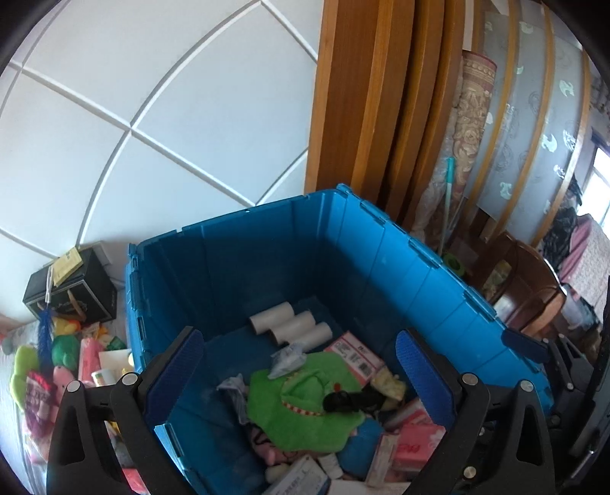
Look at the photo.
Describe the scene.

A gripper with blue pads is held over a blue plastic crate containing white tubes, a green fabric item and assorted packages. Colorful toys and a dark box sit to the left by a white tiled surface. On the right are wooden slats, a rolled rug, a wooden chair and a window.

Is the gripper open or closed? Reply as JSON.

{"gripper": "open"}

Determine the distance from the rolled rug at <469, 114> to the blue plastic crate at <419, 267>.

~86.4 cm

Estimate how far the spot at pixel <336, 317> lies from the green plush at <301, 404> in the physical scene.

~25.1 cm

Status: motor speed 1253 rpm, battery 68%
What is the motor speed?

The motor speed is 1253 rpm.

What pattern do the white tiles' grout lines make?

Curved, crisscrossing lines

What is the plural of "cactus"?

The plural of "cactus" is "cacti" or "cactuses".

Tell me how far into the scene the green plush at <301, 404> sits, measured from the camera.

~32.2 cm

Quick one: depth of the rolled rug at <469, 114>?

~66.1 cm

